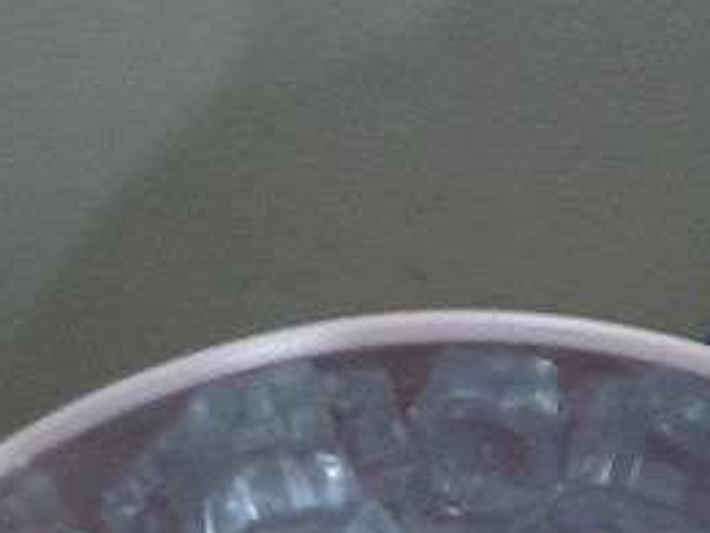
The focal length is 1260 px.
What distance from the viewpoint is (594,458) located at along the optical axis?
0.627 ft

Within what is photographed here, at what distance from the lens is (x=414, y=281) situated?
247 mm

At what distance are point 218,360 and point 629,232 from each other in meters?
0.117

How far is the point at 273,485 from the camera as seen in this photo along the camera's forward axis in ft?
0.613

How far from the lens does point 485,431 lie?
0.199m

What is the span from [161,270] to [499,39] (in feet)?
0.261

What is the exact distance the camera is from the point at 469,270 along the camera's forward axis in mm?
246

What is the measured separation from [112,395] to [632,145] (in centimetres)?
12.7

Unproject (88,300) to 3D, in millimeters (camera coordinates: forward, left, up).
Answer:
(253, 51, -6)

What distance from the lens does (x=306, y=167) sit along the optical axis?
0.246 meters

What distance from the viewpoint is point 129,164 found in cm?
24.9

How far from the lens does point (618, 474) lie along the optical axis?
0.623ft

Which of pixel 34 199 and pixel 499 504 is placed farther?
pixel 34 199

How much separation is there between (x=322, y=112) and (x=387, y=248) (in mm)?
29

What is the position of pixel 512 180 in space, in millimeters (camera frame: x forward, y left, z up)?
(243, -31, 17)

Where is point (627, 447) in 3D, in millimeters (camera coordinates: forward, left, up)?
(187, -40, -27)

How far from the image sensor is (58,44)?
24.7 cm
